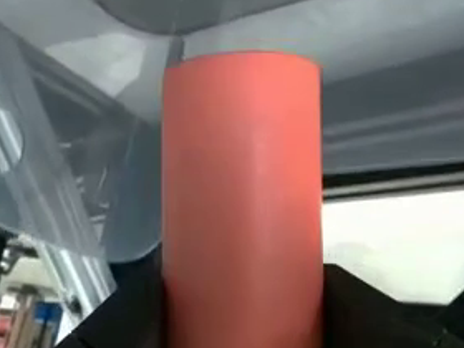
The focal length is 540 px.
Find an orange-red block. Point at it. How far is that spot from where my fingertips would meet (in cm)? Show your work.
Where the fingertips would meet: pixel (252, 295), depth ≈ 10.9 cm
Orange-red block: pixel (242, 224), depth ≈ 9.3 cm
Ahead = object depth - fingertip depth = 9.3 - 10.9 = -1.6 cm
Right of the fingertips ≈ -0.3 cm
Down from the fingertips ≈ -1.5 cm
Distance = √(ahead² + right² + down²) = √((-1.6)² + (-0.3)² + (-1.5)²) = 2.2 cm
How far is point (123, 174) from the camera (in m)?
0.244
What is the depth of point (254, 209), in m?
0.093
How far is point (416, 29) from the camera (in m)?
0.171
